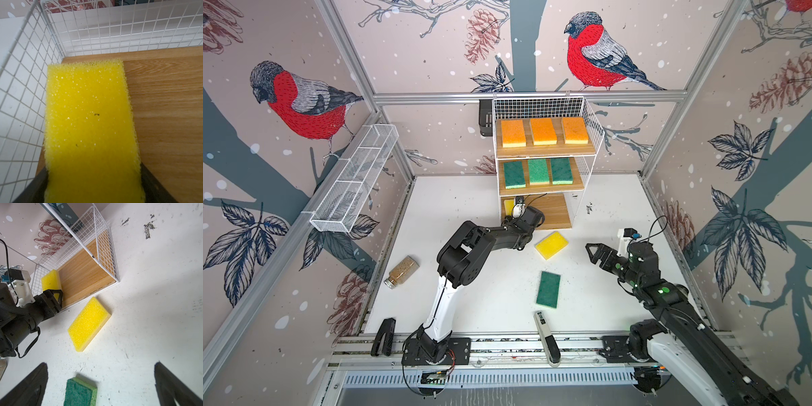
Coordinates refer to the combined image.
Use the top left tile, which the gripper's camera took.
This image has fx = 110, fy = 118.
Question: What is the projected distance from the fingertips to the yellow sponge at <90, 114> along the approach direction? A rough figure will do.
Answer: The yellow sponge at <90, 114>: 1 centimetre.

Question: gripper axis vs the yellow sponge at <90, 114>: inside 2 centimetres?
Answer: no

